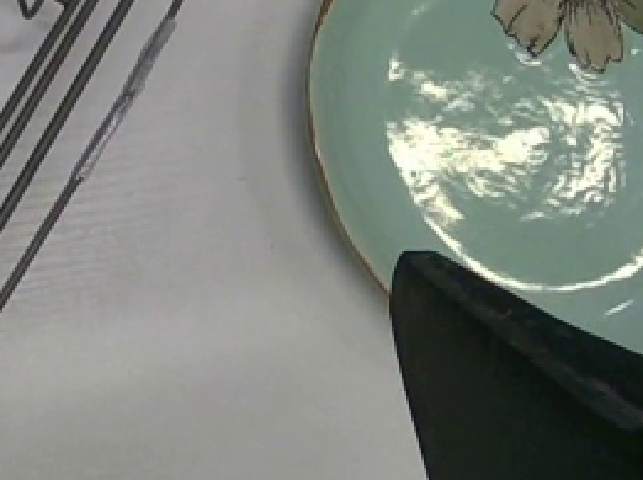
Which is nearer in depth, the spot at (604,286) or the spot at (434,267)? Answer: The spot at (434,267).
Which is nearer in depth, the spot at (277,340) or the spot at (619,195)? Answer: The spot at (277,340).
Which is nearer in depth, the spot at (624,313) or the spot at (65,158)? Answer: The spot at (65,158).
What's the as-the-crow-flies distance from the spot at (624,313) to the spot at (619,195)? Answer: 4.7 cm.
i need the depth for the spot at (33,18) Answer: 32.2 cm.
